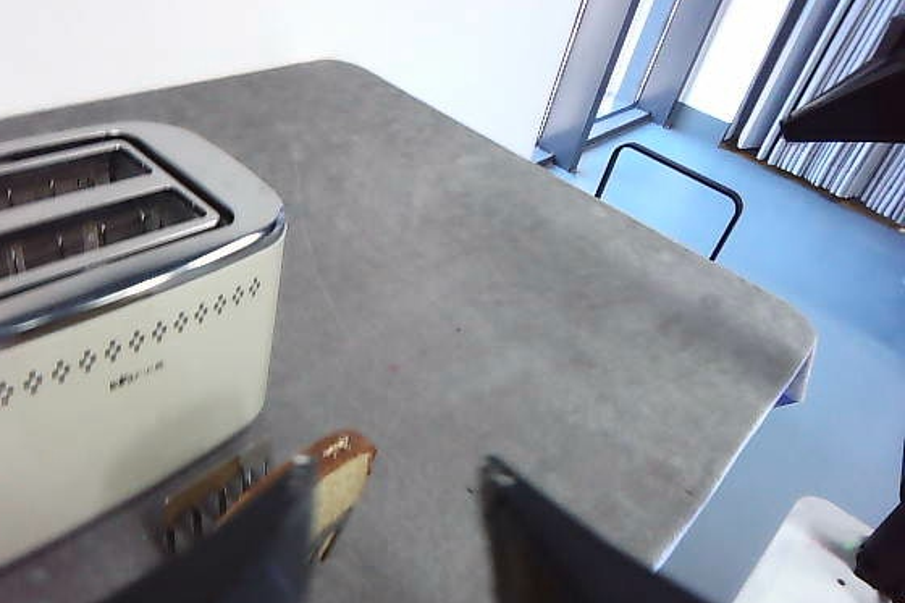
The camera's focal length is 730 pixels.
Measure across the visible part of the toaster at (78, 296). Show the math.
Physical size ~ 23.7 cm
Edge pixels: (78, 130), (78, 524)
Size in pixels = 524 - 130 = 394 px
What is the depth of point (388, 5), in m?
1.179
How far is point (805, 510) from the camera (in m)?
0.588
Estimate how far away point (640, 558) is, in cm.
52.0
